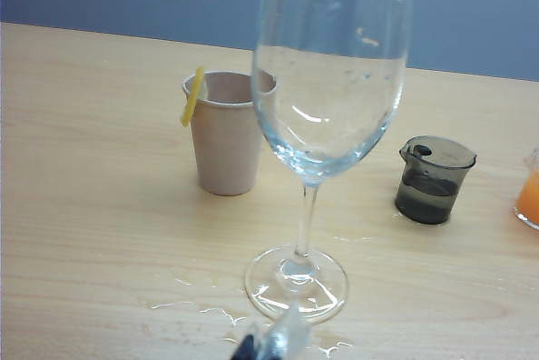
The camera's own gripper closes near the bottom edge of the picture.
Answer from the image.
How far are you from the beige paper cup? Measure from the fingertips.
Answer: 25.3 centimetres.
